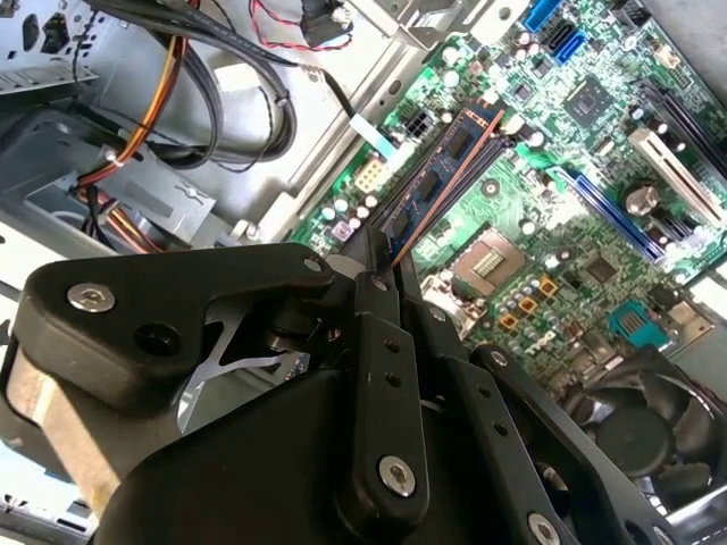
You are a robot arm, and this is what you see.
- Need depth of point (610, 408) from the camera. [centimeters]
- Around 28.5 centimeters.
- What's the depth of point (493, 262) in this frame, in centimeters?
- Around 31.1 centimeters.
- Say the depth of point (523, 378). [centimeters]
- Around 11.2 centimeters.
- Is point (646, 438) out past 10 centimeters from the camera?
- Yes.
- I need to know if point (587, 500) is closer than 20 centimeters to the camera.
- Yes.
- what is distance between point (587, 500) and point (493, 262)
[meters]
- Around 0.238 meters.
